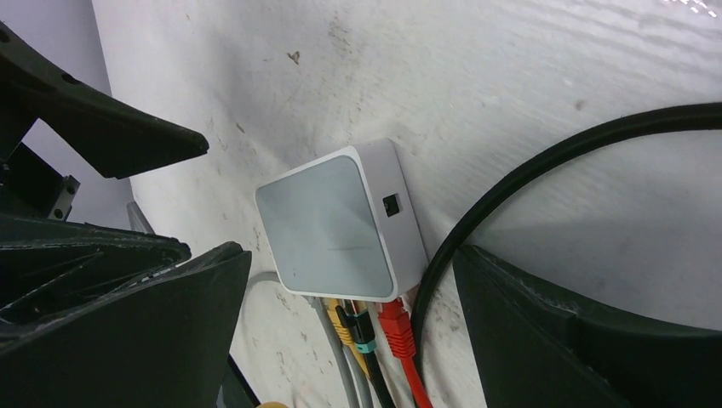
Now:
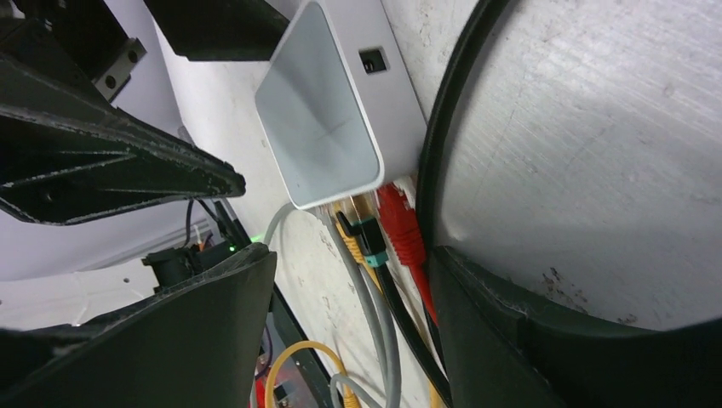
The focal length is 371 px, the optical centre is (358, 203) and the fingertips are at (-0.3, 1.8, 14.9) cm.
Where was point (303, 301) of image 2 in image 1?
[257, 360]
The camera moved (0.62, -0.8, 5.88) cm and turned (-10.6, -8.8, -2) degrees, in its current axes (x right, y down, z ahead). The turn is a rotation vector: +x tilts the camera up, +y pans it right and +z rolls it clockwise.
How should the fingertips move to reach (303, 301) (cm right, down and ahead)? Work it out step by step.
Same point in image 1: (257, 360)
Lens distortion: small, but the parallax is too slight for a reliable depth
Estimated depth ≈ 39.0 cm
Right of the camera = (x - centre x) · depth / focal length = (303 - 358) · 39.0 / 371 = -5.8 cm
Down from the camera = (y - centre y) · depth / focal length = (301 - 203) · 39.0 / 371 = 10.3 cm
From the fingertips = (right, down, depth) - fingertips = (-5.8, 10.3, 39.0) - (-0.3, 1.8, 14.9) = (-5.5, 8.5, 24.1) cm
If I closed now, would that point be between the fingertips? no
